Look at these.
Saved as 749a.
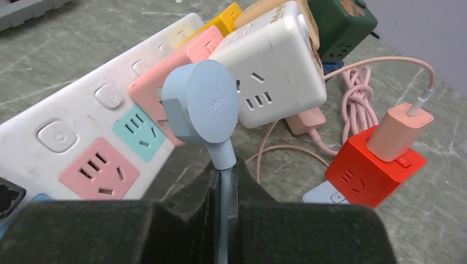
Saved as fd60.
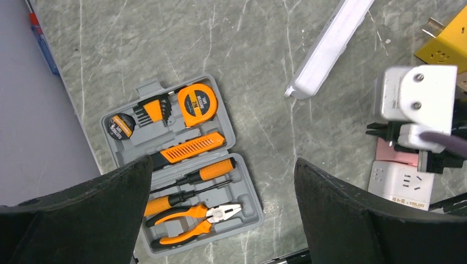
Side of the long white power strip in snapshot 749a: left.
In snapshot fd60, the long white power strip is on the right.
